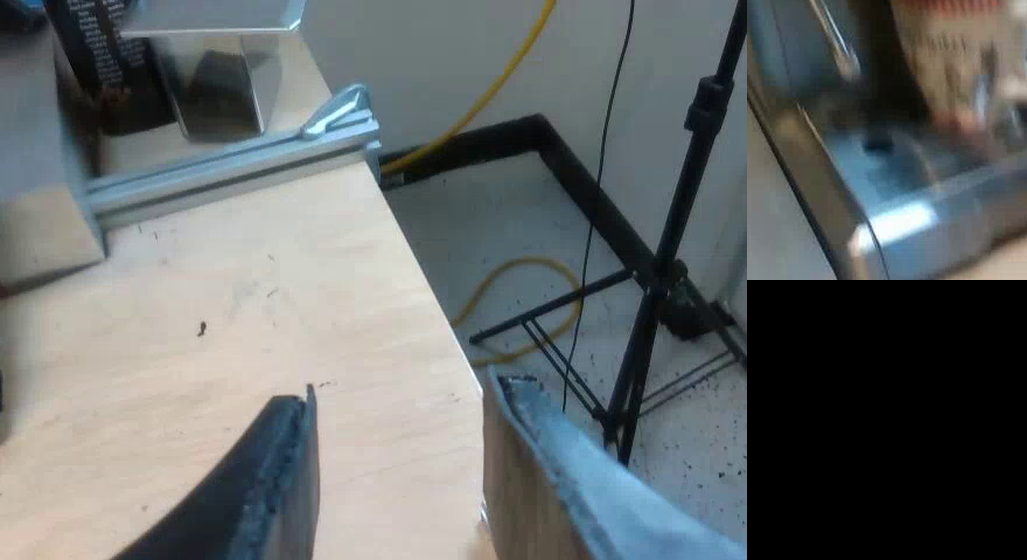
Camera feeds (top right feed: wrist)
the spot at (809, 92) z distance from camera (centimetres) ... 54.3
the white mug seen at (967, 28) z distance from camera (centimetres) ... 45.0
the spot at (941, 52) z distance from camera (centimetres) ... 46.5
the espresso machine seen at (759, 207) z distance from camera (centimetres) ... 49.3
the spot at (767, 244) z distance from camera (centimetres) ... 46.9
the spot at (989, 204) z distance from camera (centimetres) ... 47.6
